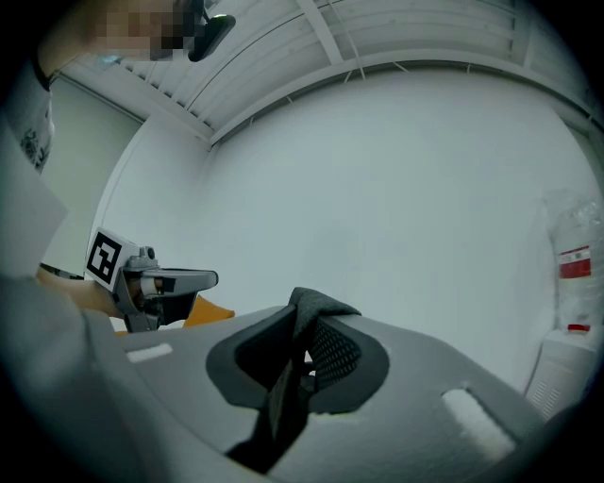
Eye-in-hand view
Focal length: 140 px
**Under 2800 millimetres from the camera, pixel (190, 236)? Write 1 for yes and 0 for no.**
1

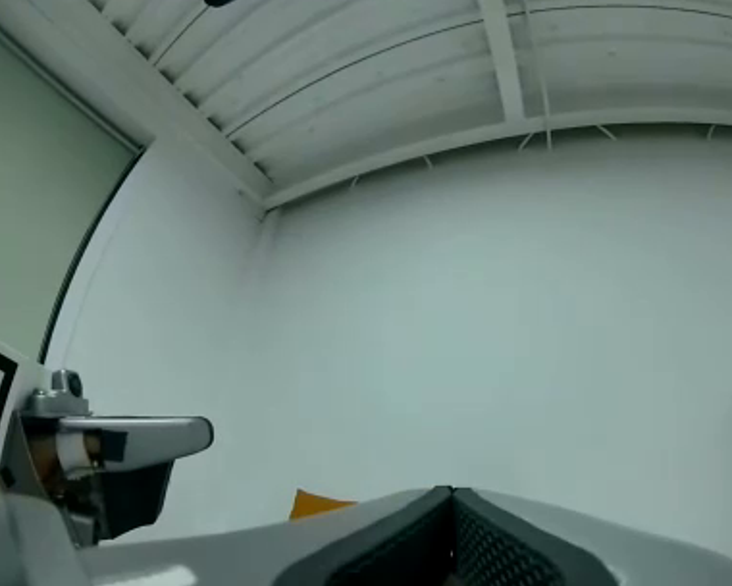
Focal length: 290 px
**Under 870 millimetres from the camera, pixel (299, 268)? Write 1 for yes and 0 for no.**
0

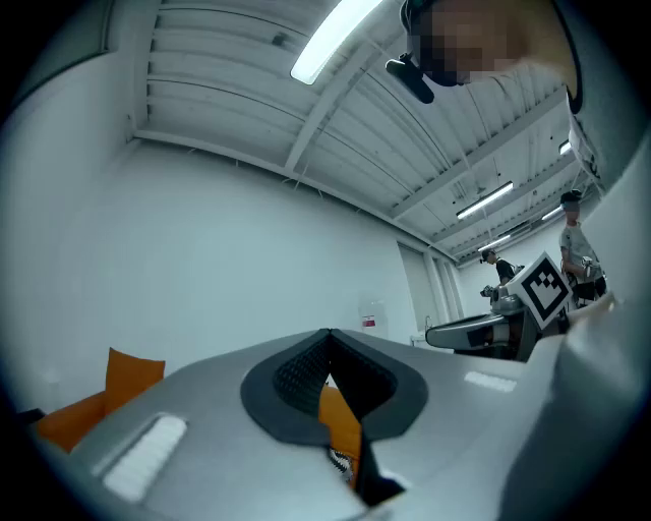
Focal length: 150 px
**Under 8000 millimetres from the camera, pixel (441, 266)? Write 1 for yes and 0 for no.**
1

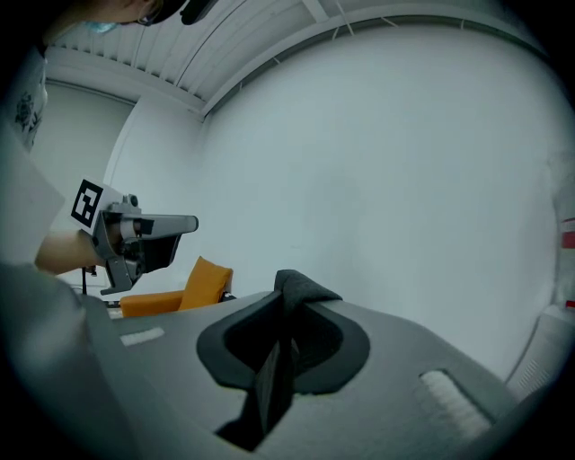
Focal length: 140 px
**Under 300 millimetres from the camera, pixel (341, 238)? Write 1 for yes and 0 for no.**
0

